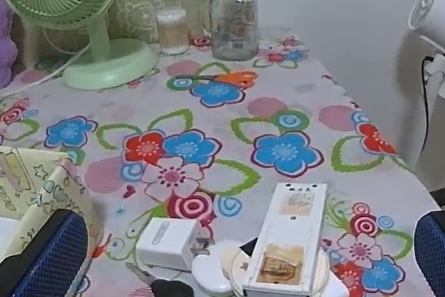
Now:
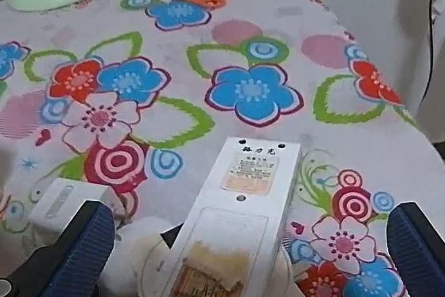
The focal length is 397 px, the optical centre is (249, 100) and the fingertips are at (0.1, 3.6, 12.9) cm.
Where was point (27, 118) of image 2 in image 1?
[110, 178]
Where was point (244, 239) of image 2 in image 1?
[299, 240]
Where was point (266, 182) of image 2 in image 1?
[307, 208]
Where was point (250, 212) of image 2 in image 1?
[300, 226]
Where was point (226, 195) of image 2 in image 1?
[283, 217]
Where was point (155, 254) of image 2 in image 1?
[238, 259]
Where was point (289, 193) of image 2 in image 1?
[322, 217]
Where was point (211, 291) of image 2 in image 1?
[284, 268]
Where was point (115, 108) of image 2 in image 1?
[183, 169]
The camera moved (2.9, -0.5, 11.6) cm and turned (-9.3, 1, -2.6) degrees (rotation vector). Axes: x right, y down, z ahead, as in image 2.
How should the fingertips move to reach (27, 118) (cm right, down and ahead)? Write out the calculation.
In image 1: (110, 178)
Lens distortion: too large to triangulate
Depth by eye ≈ 30.5 cm
Right of the camera ≈ -19.2 cm
Down from the camera ≈ 1.6 cm
Offset = (right, down, depth) - fingertips = (-19.2, 1.6, 30.5) - (0.1, 3.6, 12.9) = (-19.3, -2.0, 17.6) cm
If I closed now, would that point be between the fingertips? no
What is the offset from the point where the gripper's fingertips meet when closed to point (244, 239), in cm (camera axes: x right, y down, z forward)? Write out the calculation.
In image 1: (299, 240)
Lens distortion: small
Without the rotation = (299, 240) rotated by (9.3, -1, 2.6) degrees = (285, 173)
Disparity in y = 173 - 239 = -66 px
Pixels from centre = 173 - 100 = 73 px
Depth = (focal length · move down - pixels from centre · move ahead) / disparity = (397 · (-0.5) - 73 · 11.6) / (-66) = (-198.5 - 846.8) / (-66) = -1045.3 / (-66) = 15.8 cm
Right of the camera ≈ -0.2 cm
Down from the camera ≈ 5.8 cm
Offset = (right, down, depth) - fingertips = (-0.2, 5.8, 15.8) - (0.1, 3.6, 12.9) = (-0.3, 2.2, 2.9) cm
If I closed now, would that point be between the fingertips? no
